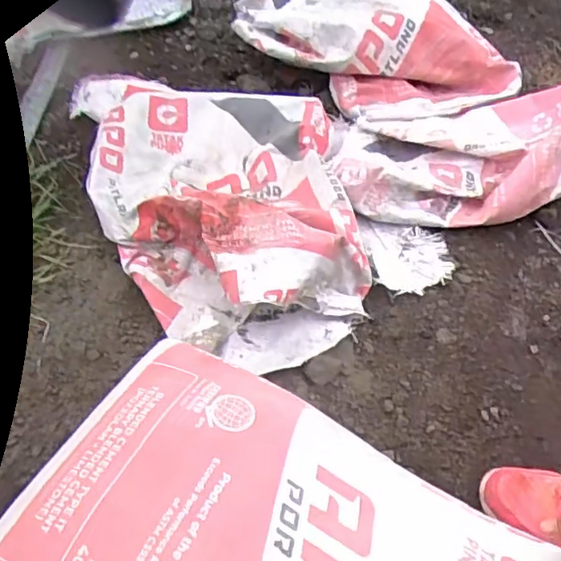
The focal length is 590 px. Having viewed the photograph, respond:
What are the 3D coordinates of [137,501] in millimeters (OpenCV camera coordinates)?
(-134, 208, 559)

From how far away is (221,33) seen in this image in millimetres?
1253

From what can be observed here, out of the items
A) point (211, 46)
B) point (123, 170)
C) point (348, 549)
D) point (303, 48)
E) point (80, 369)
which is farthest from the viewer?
point (211, 46)

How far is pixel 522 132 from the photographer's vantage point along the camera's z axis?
1.054 m

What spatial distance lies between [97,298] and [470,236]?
61.1 cm

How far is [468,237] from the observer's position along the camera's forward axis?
3.273ft

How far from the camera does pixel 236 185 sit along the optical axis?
0.981 meters

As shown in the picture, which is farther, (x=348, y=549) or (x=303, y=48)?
(x=303, y=48)

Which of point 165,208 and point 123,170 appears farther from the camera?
point 123,170

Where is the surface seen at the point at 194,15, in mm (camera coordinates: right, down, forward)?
(-184, -566, 1270)

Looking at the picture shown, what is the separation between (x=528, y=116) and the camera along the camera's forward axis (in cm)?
106.1

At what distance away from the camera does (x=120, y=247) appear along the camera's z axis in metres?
0.887

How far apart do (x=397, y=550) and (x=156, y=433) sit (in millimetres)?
260

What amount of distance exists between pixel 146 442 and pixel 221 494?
92mm

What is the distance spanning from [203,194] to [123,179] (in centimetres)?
16.9

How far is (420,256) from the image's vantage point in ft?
3.126

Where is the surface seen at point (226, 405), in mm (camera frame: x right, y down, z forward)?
(-58, 135, 641)

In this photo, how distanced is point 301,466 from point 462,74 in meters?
0.857

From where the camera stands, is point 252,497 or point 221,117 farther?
point 221,117

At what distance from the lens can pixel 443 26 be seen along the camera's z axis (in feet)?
3.544

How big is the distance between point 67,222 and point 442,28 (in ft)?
2.436

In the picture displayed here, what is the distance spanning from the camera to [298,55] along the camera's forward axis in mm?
1136

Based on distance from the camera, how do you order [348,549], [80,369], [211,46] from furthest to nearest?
[211,46], [80,369], [348,549]
